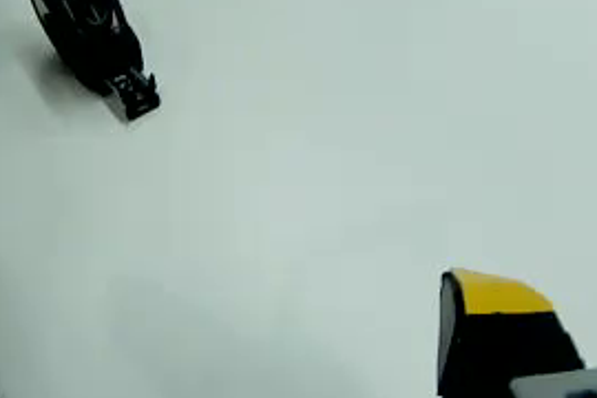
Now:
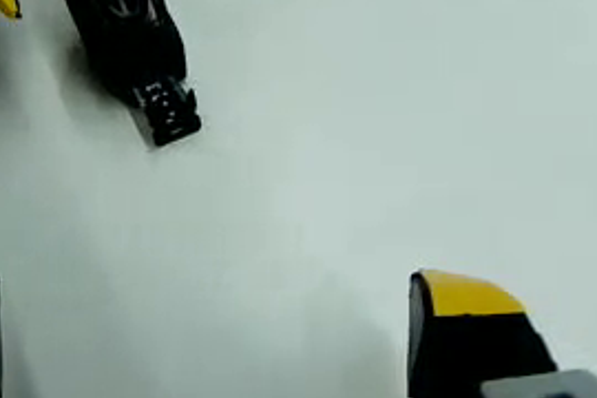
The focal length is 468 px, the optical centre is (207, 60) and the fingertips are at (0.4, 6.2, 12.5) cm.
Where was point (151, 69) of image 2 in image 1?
[117, 65]
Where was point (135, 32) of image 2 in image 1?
[102, 37]
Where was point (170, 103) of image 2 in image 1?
[135, 88]
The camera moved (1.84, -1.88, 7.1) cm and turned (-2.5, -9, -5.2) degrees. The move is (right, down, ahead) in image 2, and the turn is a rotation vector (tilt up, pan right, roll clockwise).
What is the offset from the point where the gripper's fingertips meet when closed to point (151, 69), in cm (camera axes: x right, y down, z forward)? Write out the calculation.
In image 1: (117, 65)
Lens distortion: small
Corrected for the turn = (117, 65) rotated by (2.5, 9, 5.2) degrees = (192, 40)
Disparity in x = 192 - 151 = 41 px
Pixels from centre = 192 - 207 = -15 px
Depth = (focal length · move right - pixels from centre · move ahead) / disparity = (468 · 1.84 - (-15) · 7.1) / 41 = (861.12 - (-106.5)) / 41 = 967.62 / 41 = 23.6 cm
Right of the camera = (x - centre x) · depth / focal length = (151 - 207) · 23.6 / 468 = -2.8 cm
Down from the camera = (y - centre y) · depth / focal length = (69 - 60) · 23.6 / 468 = 0.5 cm
From the fingertips = (right, down, depth) - fingertips = (-2.8, 0.5, 23.6) - (0.4, 6.2, 12.5) = (-3.2, -5.7, 11.1) cm
Between the fingers? no
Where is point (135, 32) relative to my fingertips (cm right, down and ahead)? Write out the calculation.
In image 1: (102, 37)
Lens distortion: small
Corrected for the turn = (102, 37) rotated by (2.5, 9, 5.2) degrees = (180, 11)
Disparity in x = 180 - 135 = 45 px
Pixels from centre = 180 - 207 = -27 px
Depth = (focal length · move right - pixels from centre · move ahead) / disparity = (468 · 1.84 - (-27) · 7.1) / 45 = (861.12 - (-191.7)) / 45 = 1052.82 / 45 = 23.4 cm
Right of the camera = (x - centre x) · depth / focal length = (135 - 207) · 23.4 / 468 = -3.6 cm
Down from the camera = (y - centre y) · depth / focal length = (32 - 60) · 23.4 / 468 = -1.4 cm
From the fingertips = (right, down, depth) - fingertips = (-3.6, -1.4, 23.4) - (0.4, 6.2, 12.5) = (-4.0, -7.6, 10.9) cm
Between the fingers? no
